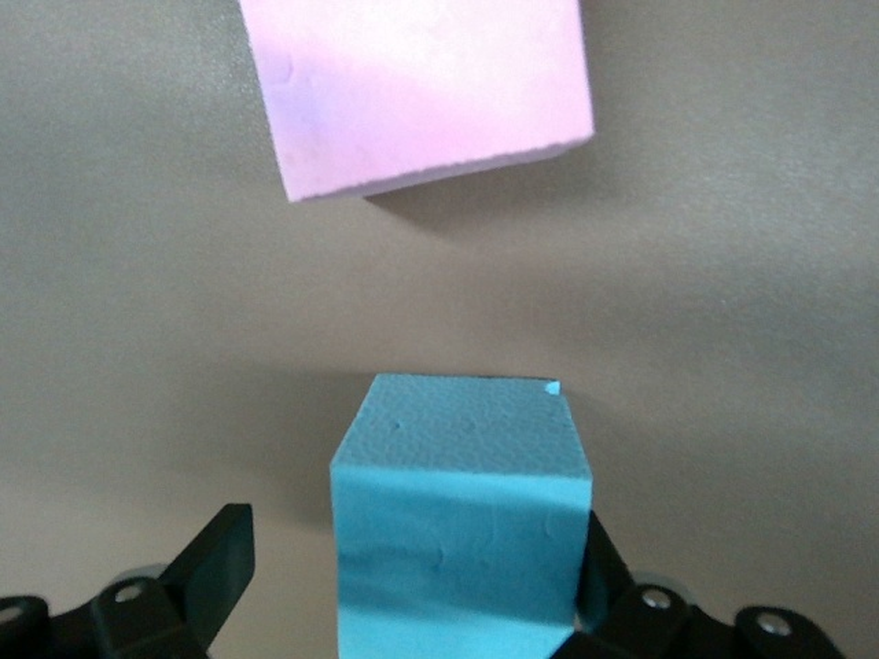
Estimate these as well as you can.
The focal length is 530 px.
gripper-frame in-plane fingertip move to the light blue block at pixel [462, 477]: 1.4 centimetres to the right and 3.5 centimetres up
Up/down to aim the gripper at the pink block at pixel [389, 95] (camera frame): Up
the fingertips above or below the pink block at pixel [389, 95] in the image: Below
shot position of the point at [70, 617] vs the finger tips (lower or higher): Lower
